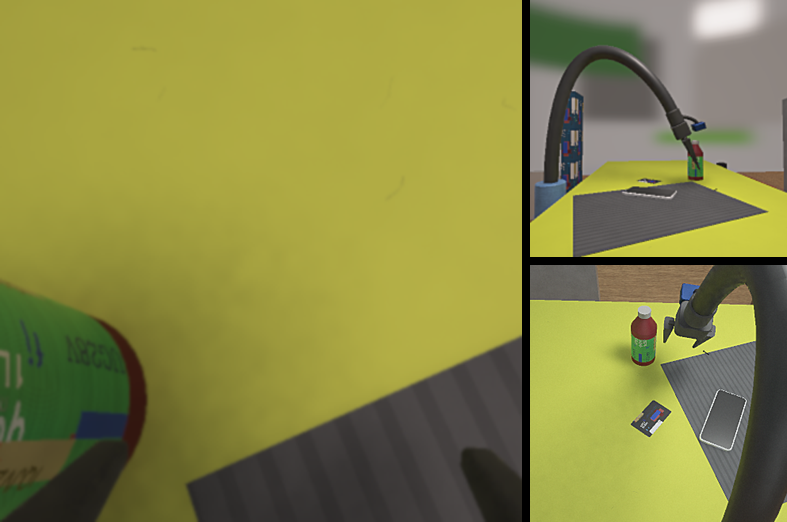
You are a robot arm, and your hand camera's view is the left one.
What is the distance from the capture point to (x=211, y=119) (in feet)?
0.726

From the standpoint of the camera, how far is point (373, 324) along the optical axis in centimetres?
19.1

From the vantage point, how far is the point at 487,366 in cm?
18.0

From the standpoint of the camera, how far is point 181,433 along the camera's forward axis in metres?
0.193

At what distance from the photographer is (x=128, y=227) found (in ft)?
0.707

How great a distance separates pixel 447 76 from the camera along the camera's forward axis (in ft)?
0.685

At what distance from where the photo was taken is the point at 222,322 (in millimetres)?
200

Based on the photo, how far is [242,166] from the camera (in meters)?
0.214

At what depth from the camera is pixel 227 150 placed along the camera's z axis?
21.7cm
